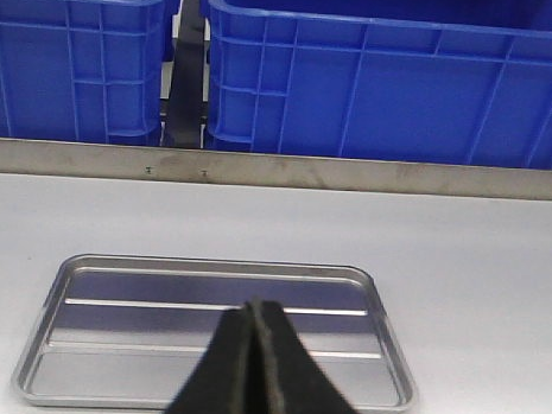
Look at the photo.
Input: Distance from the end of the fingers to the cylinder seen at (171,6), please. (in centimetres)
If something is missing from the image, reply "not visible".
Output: not visible
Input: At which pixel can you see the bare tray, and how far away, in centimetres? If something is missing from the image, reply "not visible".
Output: (102,280), 42.2 cm
